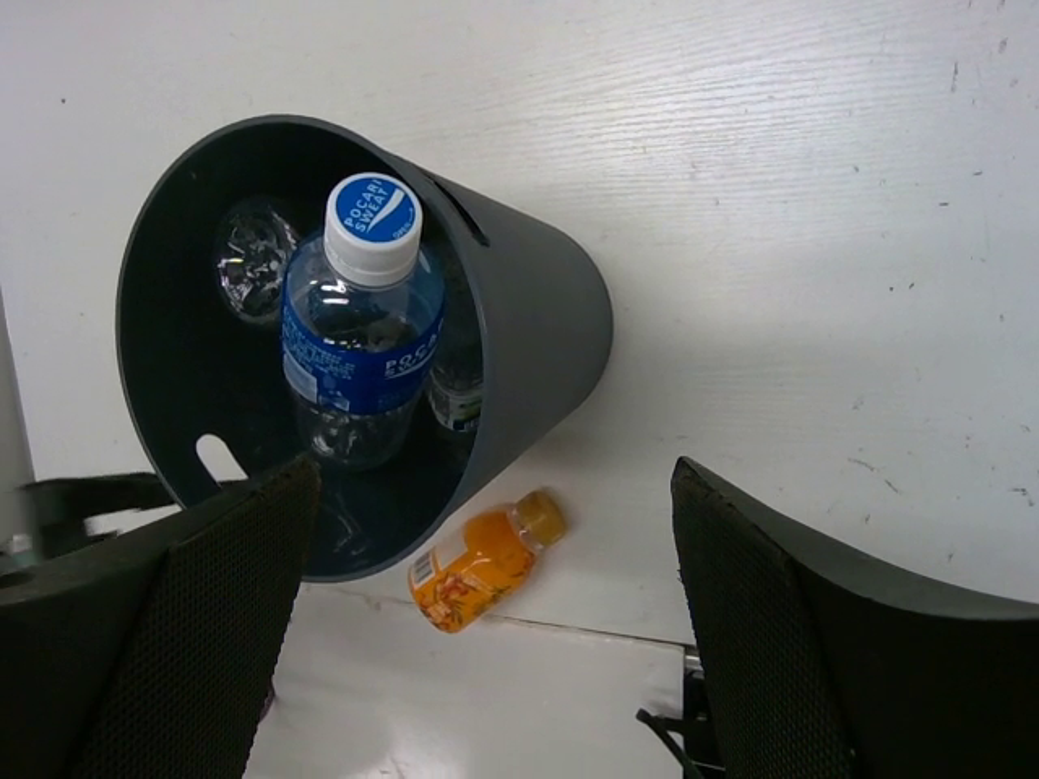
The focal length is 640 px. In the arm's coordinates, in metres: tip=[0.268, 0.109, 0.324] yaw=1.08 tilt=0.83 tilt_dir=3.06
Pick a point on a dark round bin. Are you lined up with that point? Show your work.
Dark round bin: at (200, 369)
Where the gripper would land if it went straight down: (694, 363)
Error right in the image ≈ -0.233 m
Error up in the image ≈ 0.004 m
Image right, in the arm's axes = (cos(yaw), sin(yaw)) = (cos(1.08), sin(1.08)) = (0.471, 0.882)
Image up, in the arm's axes = (-sin(yaw), cos(yaw)) = (-0.882, 0.471)
Move = error right × image right + error up × image up = -0.233 × (0.471, 0.882) + 0.004 × (-0.882, 0.471) = (-0.113, -0.204) m
Target = tip + move = (0.268, 0.109) + (-0.113, -0.204) = (0.155, -0.095) m
Distance to move = √((-0.113)² + (-0.204)²) = 0.233 m
Lined up (within 0.02 m)? 0.233 ≥ 0.02, so no
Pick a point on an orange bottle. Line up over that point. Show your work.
Orange bottle: at (481, 563)
Where the gripper would land if it went straight down: (694, 363)
Error right in the image ≈ -0.134 m
Error up in the image ≈ -0.145 m
Image right, in the arm's axes = (cos(yaw), sin(yaw)) = (cos(1.08), sin(1.08)) = (0.471, 0.882)
Image up, in the arm's axes = (-sin(yaw), cos(yaw)) = (-0.882, 0.471)
Move = error right × image right + error up × image up = -0.134 × (0.471, 0.882) + (-0.145) × (-0.882, 0.471) = (0.065, -0.186) m
Target = tip + move = (0.268, 0.109) + (0.065, -0.186) = (0.333, -0.077) m
Distance to move = √(0.065² + (-0.186)²) = 0.197 m
Lined up before moving (within 0.02 m)? 0.197 ≥ 0.02, so no
